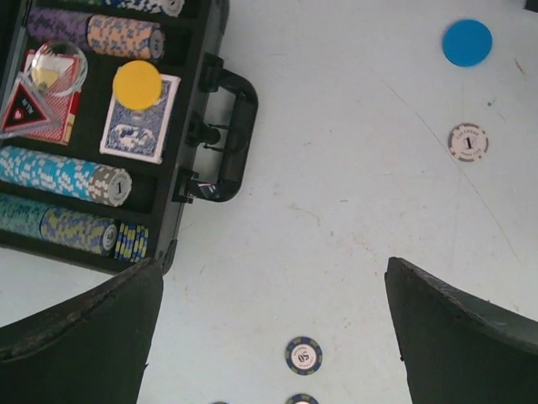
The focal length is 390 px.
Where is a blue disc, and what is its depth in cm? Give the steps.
Position in the image: (469, 35)
Edge pixels: (443, 43), (492, 43)
Size in pixels = 492 - 443 = 49 px
Real size ≈ 5.1 cm
Distance = focal length × real size / size in pixels = 390 × 5.1 / 49 = 40.6 cm
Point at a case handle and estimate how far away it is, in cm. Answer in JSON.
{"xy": [220, 191], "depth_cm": 41.8}
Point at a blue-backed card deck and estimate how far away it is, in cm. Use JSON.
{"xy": [134, 127], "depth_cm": 39.6}
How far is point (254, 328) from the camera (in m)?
0.430
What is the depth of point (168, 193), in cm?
39.4
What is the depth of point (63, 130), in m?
0.405
